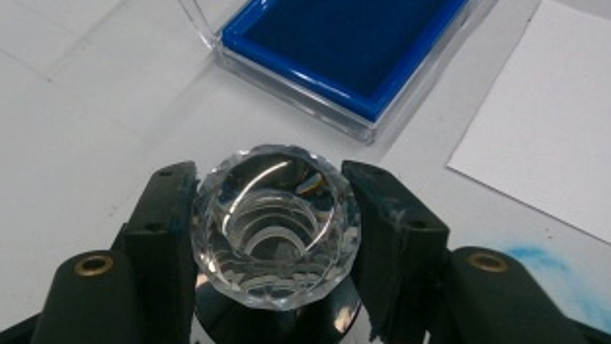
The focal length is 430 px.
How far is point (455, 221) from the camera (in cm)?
16.4
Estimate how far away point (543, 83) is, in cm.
18.3
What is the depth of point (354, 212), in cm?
9.5
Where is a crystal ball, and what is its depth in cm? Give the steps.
Location: (256, 190)
Opposite edges: (276, 145), (276, 309)
Apparent size = 309 - 145 = 164 px
Real size ≈ 3.7 cm
Depth = focal length · real size / apparent size = 430 · 3.7 / 164 = 9.7 cm
